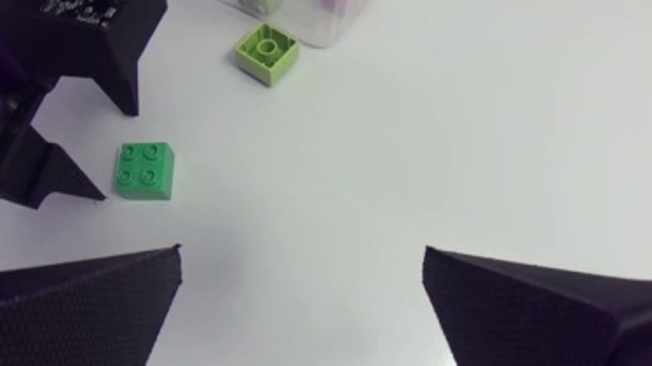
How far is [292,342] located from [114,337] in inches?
6.30

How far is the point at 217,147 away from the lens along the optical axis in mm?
250

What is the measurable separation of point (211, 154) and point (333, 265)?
104mm

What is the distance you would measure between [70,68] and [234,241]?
0.141m

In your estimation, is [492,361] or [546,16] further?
[546,16]

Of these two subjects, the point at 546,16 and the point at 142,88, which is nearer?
the point at 142,88

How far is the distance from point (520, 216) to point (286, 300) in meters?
0.164

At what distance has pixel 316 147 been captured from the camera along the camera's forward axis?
255 mm

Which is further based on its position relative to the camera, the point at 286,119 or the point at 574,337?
the point at 286,119

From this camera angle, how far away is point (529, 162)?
0.263 meters

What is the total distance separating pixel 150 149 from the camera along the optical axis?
22.6cm

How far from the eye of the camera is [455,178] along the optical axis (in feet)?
0.835

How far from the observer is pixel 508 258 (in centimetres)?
23.9

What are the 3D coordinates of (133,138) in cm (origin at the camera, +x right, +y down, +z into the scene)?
(-13.1, -2.9, 24.7)

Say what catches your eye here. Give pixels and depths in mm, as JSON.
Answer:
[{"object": "green brick", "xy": [143, 171], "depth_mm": 221}]

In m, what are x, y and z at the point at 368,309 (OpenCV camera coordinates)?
(0.025, 0.074, 0.223)

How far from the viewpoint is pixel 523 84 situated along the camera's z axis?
287 mm

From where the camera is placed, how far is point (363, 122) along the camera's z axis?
26.3 cm
